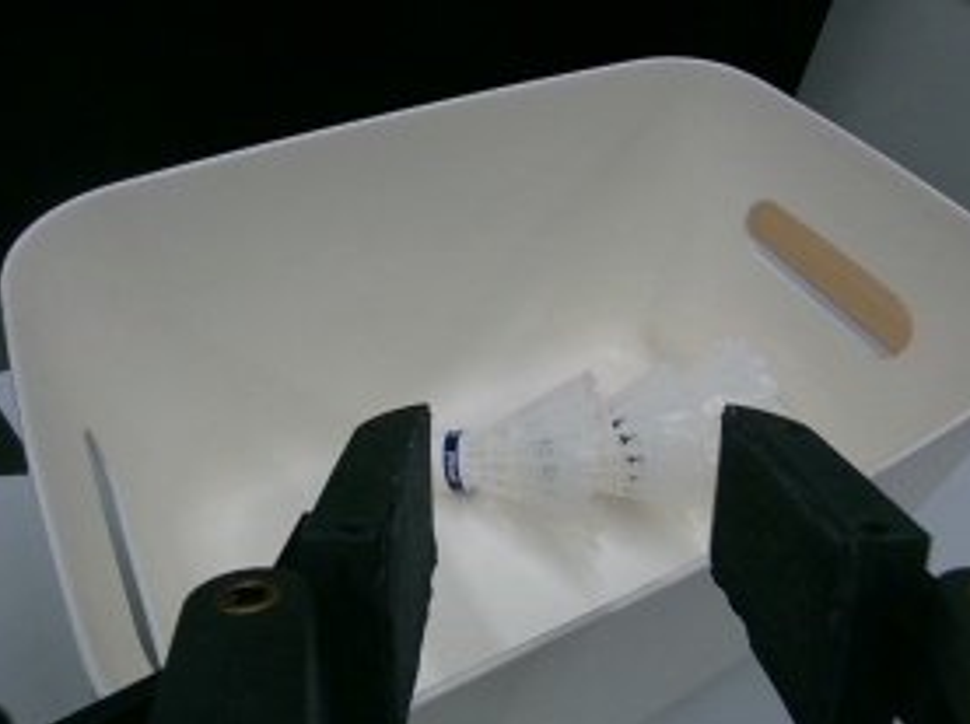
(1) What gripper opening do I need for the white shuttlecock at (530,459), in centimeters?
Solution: 3.9 centimeters
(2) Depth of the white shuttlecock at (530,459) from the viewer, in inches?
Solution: 12.2 inches
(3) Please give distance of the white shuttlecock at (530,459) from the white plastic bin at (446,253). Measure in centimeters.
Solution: 8.9 centimeters
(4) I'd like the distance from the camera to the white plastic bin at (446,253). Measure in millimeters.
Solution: 302 millimeters
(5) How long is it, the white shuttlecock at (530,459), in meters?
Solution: 0.069 meters
